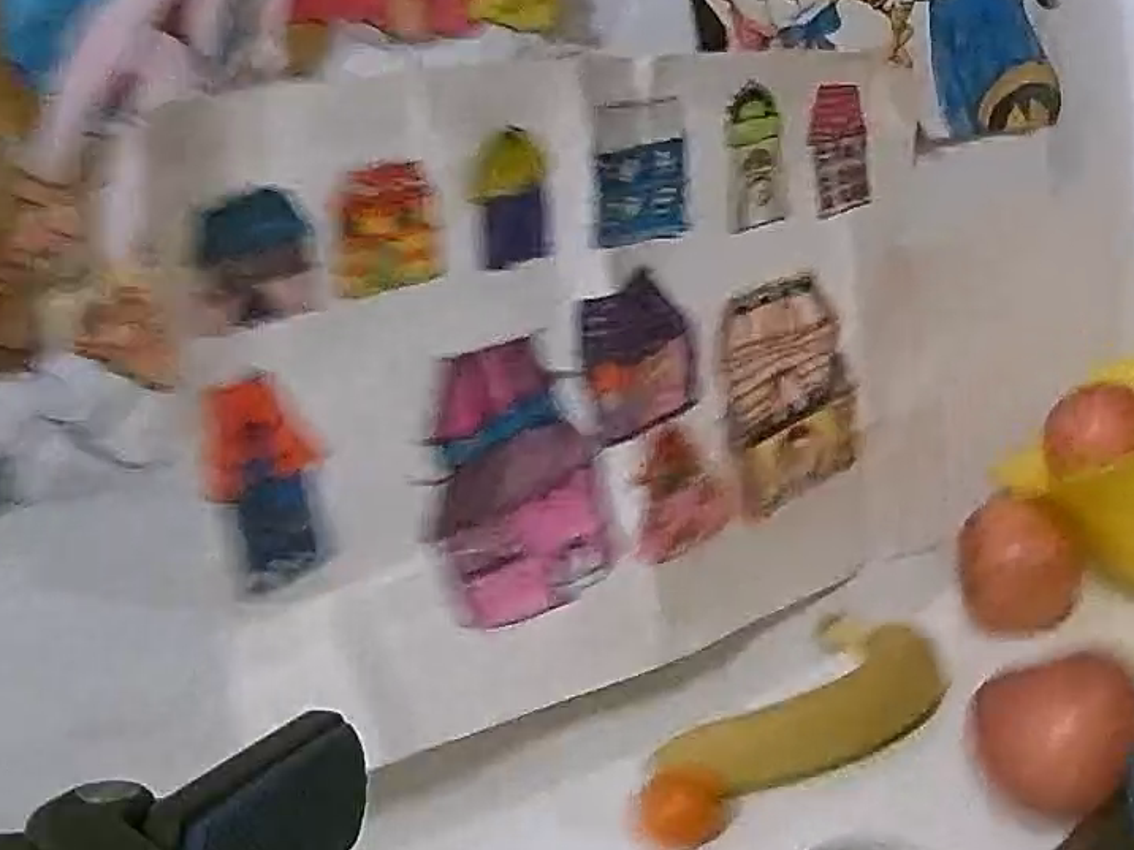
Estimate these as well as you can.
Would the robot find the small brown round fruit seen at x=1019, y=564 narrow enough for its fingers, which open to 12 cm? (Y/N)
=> Y.
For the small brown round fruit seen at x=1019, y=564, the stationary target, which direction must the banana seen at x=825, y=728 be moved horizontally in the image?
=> Right.
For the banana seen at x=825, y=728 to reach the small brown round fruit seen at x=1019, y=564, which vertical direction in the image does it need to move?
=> Up.
